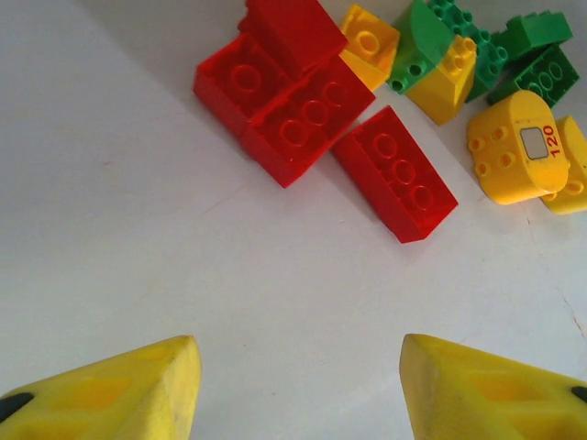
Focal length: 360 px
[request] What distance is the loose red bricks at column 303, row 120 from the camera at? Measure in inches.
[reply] 6.4in
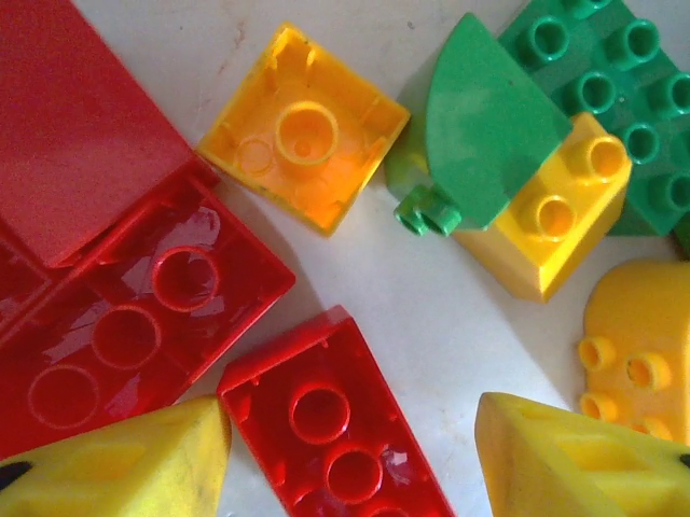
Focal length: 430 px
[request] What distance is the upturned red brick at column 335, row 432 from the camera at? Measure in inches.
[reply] 3.5in
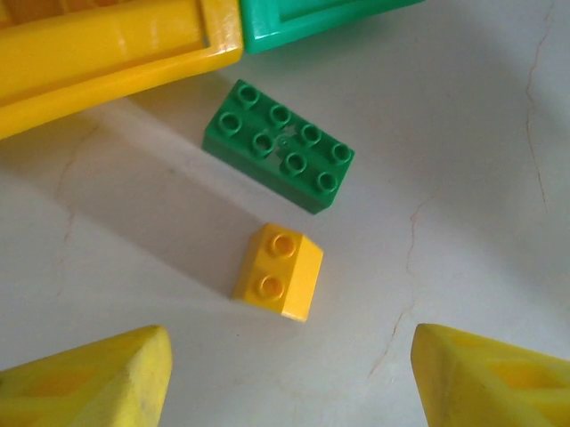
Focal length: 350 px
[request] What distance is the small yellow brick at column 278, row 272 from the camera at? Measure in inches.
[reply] 5.2in
